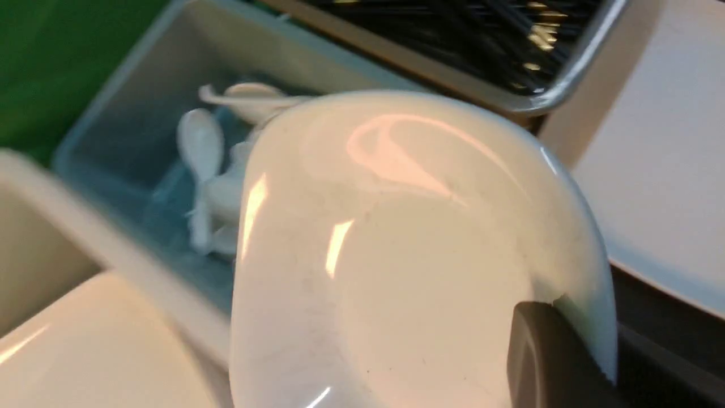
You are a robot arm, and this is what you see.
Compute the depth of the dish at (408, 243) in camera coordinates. I'd estimate 0.153 m.
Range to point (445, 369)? About 0.155 m from the camera.
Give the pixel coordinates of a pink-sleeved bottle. The camera can't see the pink-sleeved bottle from here.
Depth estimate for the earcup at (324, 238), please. I don't see any earcup in this image.
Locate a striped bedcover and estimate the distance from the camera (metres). I can't spot any striped bedcover.
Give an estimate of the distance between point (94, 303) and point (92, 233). It comes to 0.055 m.
